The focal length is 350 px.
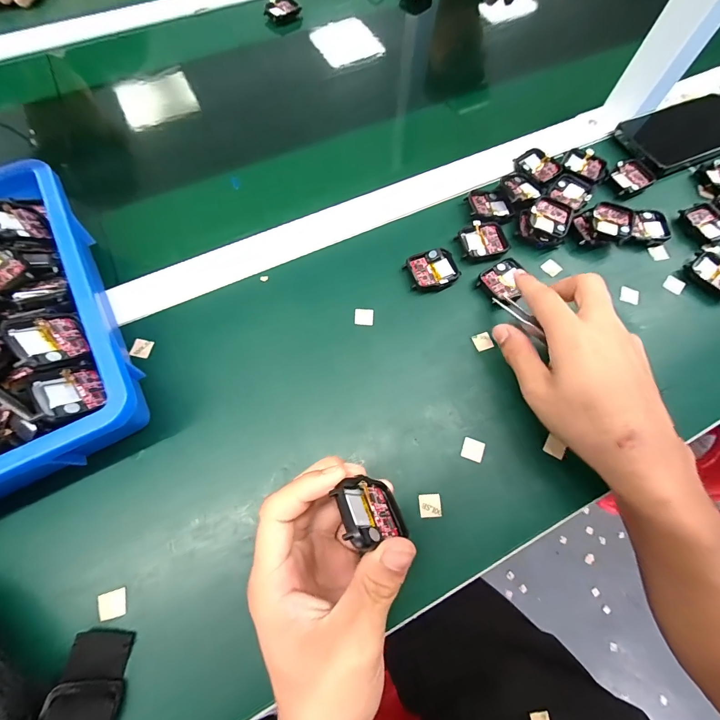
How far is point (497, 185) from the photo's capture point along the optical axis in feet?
1.182

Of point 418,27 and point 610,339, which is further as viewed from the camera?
point 418,27

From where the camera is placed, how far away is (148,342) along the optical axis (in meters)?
0.303

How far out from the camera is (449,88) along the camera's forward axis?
43.29 inches

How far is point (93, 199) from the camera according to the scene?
33.08 inches

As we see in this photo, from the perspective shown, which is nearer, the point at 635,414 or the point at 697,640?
the point at 635,414

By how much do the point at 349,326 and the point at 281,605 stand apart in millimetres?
206

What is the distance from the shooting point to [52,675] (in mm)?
209

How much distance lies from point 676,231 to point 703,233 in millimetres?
23

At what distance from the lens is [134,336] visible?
302 mm

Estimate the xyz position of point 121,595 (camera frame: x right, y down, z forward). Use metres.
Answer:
(-0.159, 0.157, 0.237)

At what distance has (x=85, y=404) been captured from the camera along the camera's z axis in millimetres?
229

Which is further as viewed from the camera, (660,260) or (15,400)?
(660,260)

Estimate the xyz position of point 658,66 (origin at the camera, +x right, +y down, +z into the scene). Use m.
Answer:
(0.303, -0.298, 0.360)

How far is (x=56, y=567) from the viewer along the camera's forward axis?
23.9 centimetres

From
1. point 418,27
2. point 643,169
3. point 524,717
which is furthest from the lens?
point 418,27

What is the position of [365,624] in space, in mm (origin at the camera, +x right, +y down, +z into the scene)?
(2, 125, 168)

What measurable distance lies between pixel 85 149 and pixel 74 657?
966 millimetres

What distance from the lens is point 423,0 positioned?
519 mm

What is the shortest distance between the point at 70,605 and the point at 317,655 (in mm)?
179

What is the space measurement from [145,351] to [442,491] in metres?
0.267

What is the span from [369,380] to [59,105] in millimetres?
921

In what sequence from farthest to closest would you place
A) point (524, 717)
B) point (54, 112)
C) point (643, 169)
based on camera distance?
point (54, 112)
point (643, 169)
point (524, 717)
